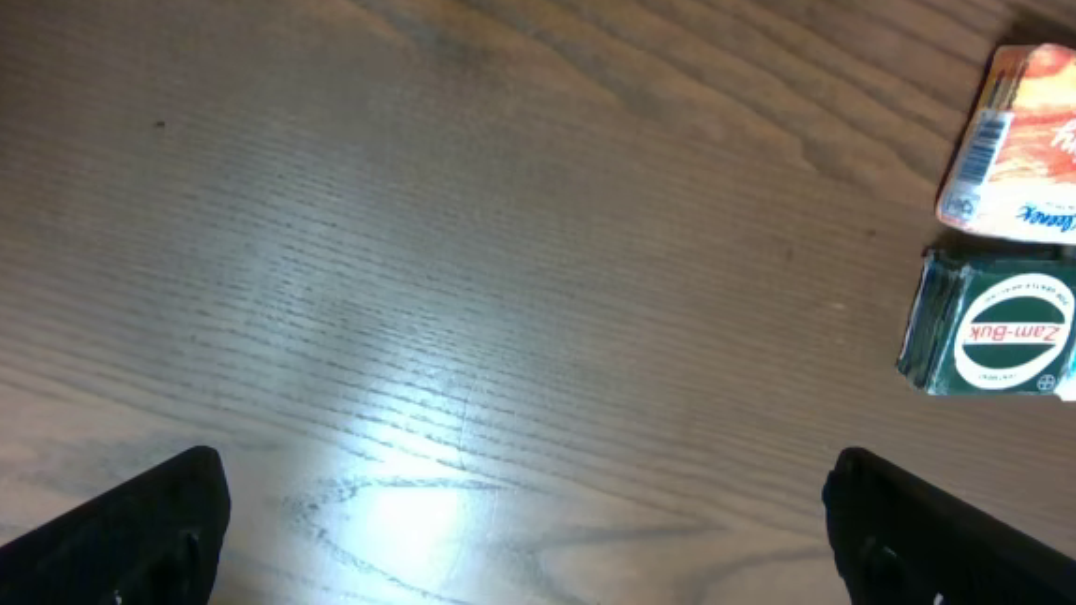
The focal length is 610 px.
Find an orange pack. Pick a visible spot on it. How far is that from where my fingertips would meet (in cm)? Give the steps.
Where the fingertips would meet: at (515, 484), depth ≈ 9.5 cm
Orange pack: at (1022, 186), depth ≈ 24.0 cm
Ahead = object depth - fingertip depth = 24.0 - 9.5 = 14.5 cm
Right of the fingertips ≈ 20.1 cm
Down from the fingertips ≈ -6.7 cm
Distance = √(ahead² + right² + down²) = √(14.5² + 20.1² + (-6.7)²) = 25.7 cm
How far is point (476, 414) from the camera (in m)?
0.28
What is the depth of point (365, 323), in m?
0.26
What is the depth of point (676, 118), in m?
0.25
